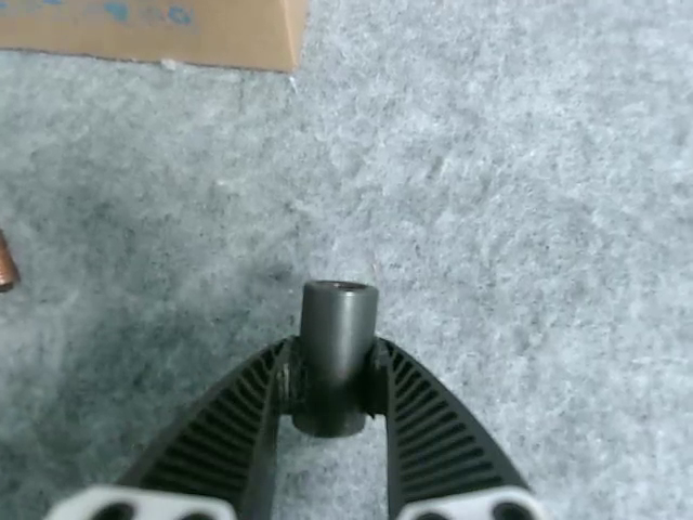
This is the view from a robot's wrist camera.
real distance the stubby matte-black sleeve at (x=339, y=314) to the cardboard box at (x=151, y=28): 13 cm
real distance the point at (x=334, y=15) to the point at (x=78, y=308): 15 cm
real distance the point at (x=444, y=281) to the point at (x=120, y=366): 11 cm
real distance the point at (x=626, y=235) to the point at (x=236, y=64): 16 cm
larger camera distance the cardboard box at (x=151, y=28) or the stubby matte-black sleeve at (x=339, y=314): The cardboard box
